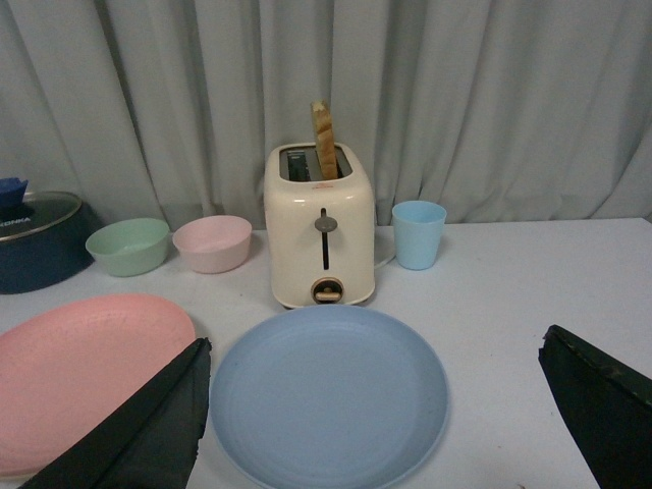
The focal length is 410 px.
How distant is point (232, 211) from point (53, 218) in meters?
0.257

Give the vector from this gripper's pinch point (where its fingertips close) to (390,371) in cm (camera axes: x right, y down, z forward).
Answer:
(5.9, 10.5, 32.4)

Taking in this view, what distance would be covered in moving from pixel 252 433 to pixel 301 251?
0.195 metres

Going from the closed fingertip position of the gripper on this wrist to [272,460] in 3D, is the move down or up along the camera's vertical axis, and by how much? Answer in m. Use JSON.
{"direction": "down", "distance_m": 0.157}

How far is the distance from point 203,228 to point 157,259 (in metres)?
0.087

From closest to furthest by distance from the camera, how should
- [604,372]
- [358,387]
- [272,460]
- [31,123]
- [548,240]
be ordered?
[604,372] → [272,460] → [358,387] → [31,123] → [548,240]

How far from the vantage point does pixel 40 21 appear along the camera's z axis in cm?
51.1

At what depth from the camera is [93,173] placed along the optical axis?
0.634 m

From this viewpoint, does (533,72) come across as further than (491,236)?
No

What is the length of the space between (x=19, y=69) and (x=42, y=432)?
1.584 ft

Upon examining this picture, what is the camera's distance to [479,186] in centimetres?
67.6

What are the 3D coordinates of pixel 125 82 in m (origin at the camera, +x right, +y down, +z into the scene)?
(-0.290, -0.242, 0.581)

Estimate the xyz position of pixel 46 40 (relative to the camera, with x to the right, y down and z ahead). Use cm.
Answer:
(-36.5, -27.3, 52.3)

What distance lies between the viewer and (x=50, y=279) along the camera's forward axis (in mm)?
580

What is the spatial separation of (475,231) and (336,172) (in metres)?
0.324

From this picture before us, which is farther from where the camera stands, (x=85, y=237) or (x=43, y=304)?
(x=85, y=237)

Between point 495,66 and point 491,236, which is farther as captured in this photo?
point 491,236

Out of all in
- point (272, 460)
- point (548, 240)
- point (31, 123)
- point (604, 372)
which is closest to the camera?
point (604, 372)

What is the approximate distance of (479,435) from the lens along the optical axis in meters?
0.364

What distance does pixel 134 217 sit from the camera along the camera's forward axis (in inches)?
27.20

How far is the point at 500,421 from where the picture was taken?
376 mm

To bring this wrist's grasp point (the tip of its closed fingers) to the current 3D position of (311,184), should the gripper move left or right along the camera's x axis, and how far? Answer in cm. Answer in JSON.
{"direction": "left", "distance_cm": 2.5}

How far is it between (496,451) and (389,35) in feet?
1.676

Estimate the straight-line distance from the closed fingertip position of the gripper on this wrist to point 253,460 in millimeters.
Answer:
292

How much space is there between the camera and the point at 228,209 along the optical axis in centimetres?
67.5

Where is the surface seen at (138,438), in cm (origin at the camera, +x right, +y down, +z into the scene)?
(-3.2, 3.2, 6.8)

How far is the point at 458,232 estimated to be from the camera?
2.302 ft
